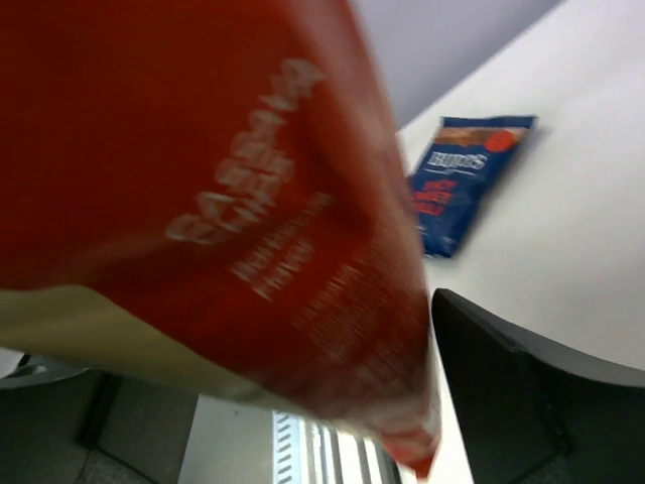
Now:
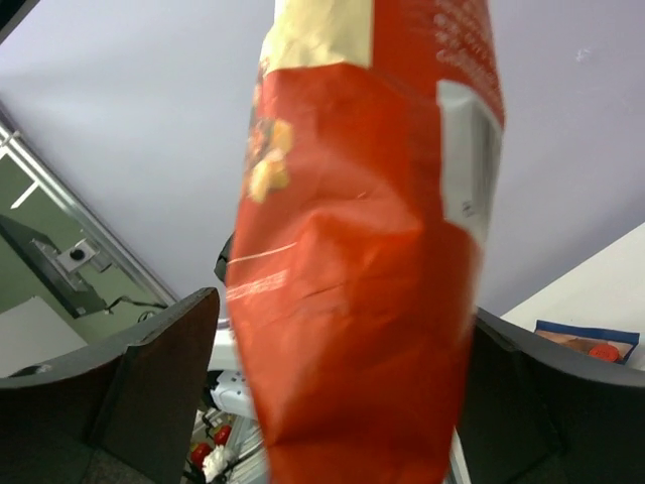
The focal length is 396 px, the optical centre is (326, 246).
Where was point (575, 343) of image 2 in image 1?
[474, 134]
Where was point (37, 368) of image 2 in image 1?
on the gripper
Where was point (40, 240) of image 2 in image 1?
out of view
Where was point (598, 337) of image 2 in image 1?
[495, 125]
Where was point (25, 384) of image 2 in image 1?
on the gripper
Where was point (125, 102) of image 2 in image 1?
out of view
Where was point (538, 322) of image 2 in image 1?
[445, 119]
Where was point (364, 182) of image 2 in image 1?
moved
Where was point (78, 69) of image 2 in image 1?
out of view
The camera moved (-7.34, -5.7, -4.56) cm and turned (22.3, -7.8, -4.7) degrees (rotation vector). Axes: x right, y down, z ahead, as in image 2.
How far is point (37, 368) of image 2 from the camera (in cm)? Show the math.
Match in image 1: it moves with the camera, so can't triangulate
Depth ≈ 7.8 cm
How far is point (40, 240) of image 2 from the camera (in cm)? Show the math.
Match in image 1: out of view, so can't triangulate
Depth ≈ 72.3 cm
